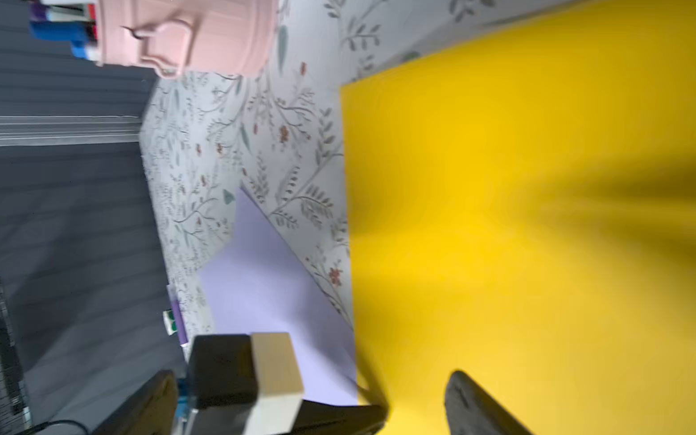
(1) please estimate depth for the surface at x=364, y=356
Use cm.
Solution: 21.6 cm
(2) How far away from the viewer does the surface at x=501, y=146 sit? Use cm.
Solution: 13.2 cm
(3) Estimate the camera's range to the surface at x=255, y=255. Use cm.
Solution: 31.5 cm
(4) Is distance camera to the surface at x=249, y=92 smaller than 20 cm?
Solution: No
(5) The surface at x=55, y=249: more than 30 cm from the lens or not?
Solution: Yes
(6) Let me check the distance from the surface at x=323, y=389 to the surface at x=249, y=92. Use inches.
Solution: 10.2 in
